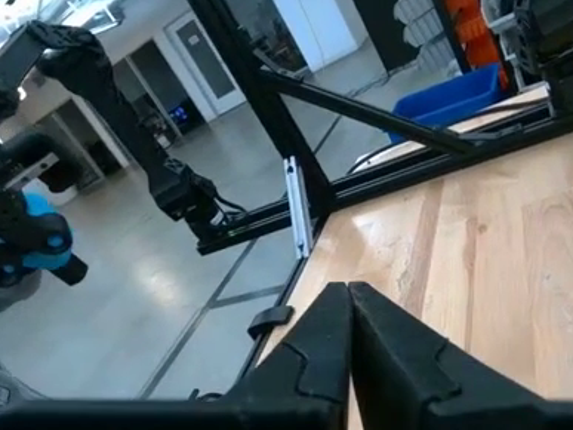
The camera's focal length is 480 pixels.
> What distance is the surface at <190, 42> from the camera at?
roughly 519.8 cm
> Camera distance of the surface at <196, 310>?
roughly 273.8 cm
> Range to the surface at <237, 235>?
roughly 83.6 cm
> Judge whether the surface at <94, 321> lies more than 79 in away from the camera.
yes
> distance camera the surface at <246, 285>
roughly 269.0 cm
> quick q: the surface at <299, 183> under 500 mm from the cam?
no
